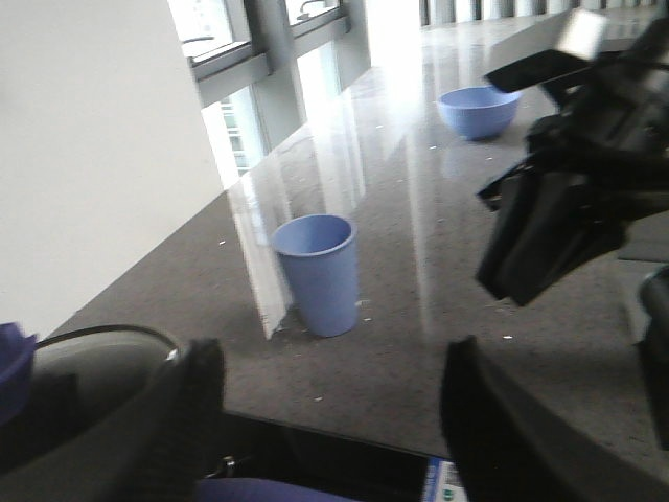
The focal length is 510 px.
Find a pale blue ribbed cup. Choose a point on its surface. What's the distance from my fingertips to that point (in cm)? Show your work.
Where the fingertips would meet: pixel (333, 376), depth ≈ 11.6 cm
Pale blue ribbed cup: pixel (477, 112), depth ≈ 90.7 cm
Forward = object depth - fingertip depth = 90.7 - 11.6 = 79.1 cm
Right of the fingertips ≈ 25.0 cm
Down from the fingertips ≈ -23.9 cm
Straight-line distance = √(forward² + right² + down²) = √(79.1² + 25.0² + (-23.9)²) = 86.3 cm
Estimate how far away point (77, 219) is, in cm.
61.6
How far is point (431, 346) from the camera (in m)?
0.494
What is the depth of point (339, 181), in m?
0.876
